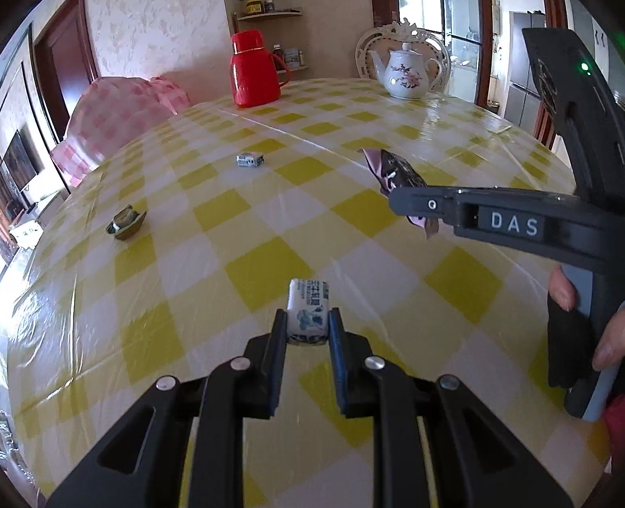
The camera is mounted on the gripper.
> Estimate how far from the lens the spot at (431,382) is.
7.0 cm
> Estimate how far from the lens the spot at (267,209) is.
24.5 cm
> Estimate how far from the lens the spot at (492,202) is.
7.1 cm
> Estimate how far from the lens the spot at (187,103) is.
105.3 cm
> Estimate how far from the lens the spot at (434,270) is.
17.5 cm
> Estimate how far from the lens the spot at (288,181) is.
27.8 cm
